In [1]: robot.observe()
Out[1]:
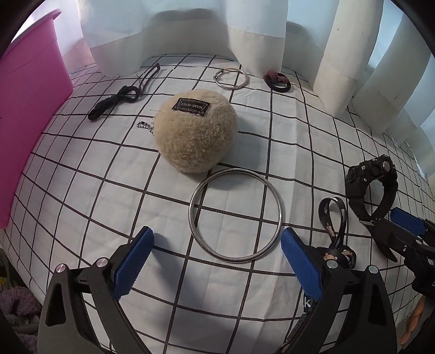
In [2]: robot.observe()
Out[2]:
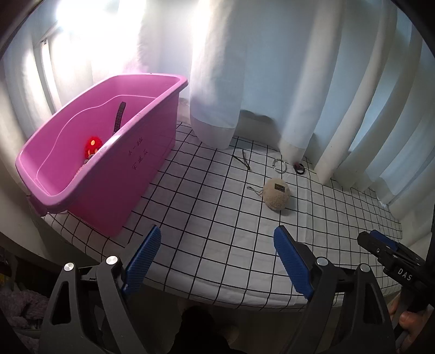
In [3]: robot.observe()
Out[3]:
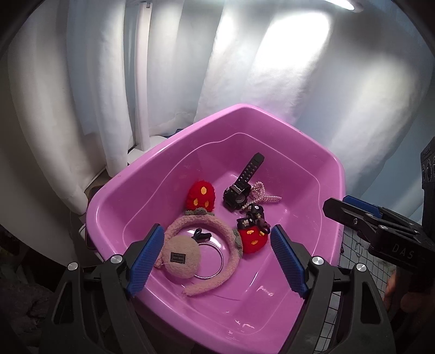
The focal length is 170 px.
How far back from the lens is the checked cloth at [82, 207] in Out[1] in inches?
about 4.6 in
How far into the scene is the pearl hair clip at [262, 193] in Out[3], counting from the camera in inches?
about 15.0 in
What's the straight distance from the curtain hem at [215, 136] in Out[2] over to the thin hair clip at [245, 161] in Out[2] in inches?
about 4.1 in
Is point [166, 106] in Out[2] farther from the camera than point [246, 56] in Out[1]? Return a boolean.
true
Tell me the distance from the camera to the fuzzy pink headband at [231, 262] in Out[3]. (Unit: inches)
about 10.9 in
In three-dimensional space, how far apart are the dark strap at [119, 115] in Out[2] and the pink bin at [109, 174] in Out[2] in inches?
about 9.0 in
